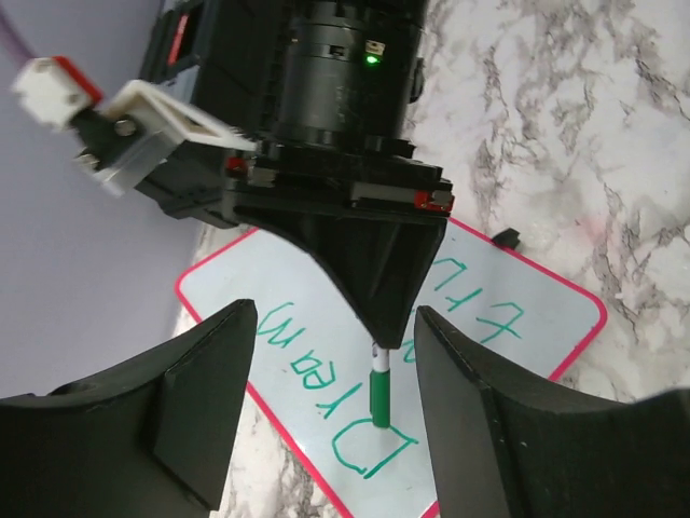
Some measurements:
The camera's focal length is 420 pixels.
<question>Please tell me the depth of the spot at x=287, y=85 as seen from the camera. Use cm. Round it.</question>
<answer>18 centimeters</answer>
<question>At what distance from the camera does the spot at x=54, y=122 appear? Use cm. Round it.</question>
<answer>15 centimeters</answer>
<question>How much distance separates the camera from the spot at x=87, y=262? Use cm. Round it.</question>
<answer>61 centimeters</answer>
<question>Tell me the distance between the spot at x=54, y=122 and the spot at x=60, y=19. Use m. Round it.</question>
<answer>0.61 meters</answer>
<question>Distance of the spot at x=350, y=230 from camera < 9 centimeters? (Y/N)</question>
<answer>N</answer>
